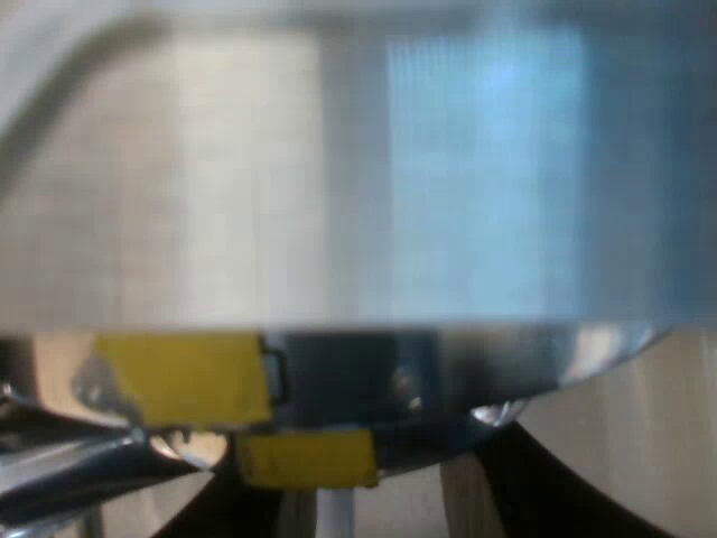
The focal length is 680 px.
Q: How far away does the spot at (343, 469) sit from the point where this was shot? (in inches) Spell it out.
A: Three inches
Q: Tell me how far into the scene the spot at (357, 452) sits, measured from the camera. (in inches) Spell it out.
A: Three inches
